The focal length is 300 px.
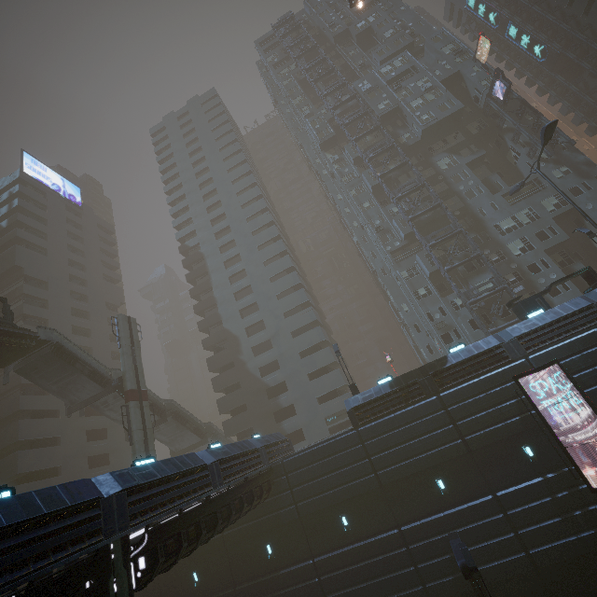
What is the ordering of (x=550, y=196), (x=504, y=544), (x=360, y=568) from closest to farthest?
(x=504, y=544) < (x=360, y=568) < (x=550, y=196)

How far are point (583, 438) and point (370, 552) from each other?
14.2m

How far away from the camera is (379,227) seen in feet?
134

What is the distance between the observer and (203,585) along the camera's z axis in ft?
68.8

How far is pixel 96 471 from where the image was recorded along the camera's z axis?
3438 cm

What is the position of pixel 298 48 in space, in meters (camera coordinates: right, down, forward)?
(0.08, -45.47, 54.19)

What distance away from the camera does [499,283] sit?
31.8 metres

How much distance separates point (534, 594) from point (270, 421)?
26.7 metres

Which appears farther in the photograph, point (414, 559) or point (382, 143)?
point (382, 143)

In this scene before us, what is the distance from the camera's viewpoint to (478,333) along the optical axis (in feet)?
104

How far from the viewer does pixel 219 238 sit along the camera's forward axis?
50.0 m

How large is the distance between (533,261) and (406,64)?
1348 inches

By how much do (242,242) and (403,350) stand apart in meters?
39.7

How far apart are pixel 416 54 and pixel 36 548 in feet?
222

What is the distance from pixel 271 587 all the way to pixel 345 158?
163 feet

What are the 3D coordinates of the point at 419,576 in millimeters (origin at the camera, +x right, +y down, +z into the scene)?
(7164, 16458, 17703)

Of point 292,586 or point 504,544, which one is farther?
point 292,586

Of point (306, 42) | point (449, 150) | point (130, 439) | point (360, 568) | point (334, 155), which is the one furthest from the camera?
point (306, 42)

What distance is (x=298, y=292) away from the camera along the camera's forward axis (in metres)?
41.5

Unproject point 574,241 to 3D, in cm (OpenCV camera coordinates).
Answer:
(3417, -711, 3700)

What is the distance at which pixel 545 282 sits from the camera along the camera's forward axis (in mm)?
32656

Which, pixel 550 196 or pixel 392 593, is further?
pixel 550 196

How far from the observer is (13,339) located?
73.1ft
